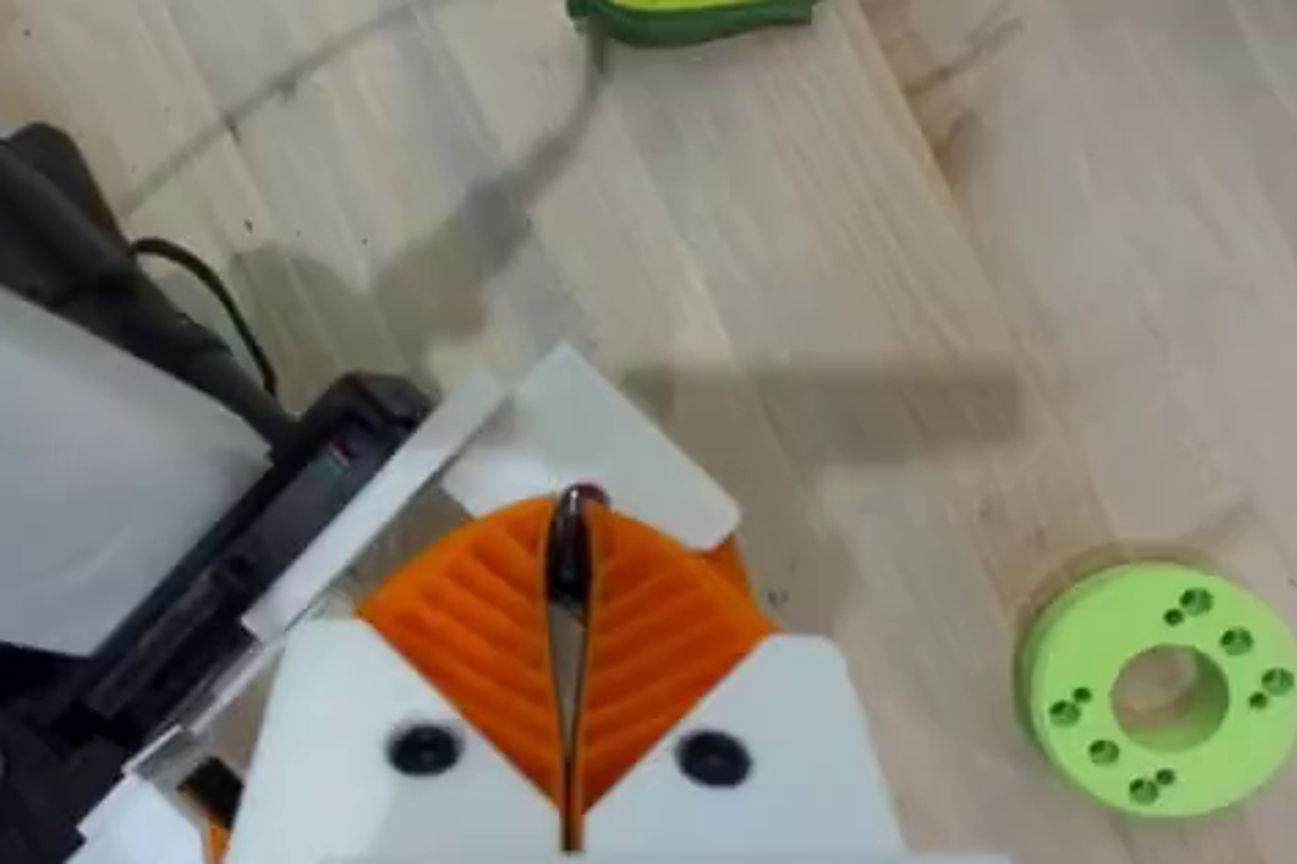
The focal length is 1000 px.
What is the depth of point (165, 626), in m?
0.20
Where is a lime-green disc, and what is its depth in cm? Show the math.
Position in the image: (1180, 763)
Endpoints: (1067, 592), (1259, 784)
Span in the image = sqrt((1259 - 1067)^2 + (784 - 592)^2) = 272 px
Real span ≈ 8.7 cm
Distance from the camera = focal length * real span / span in the image = 1000 * 8.7 / 272 = 32.0 cm
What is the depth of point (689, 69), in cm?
35.8
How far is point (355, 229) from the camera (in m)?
0.38
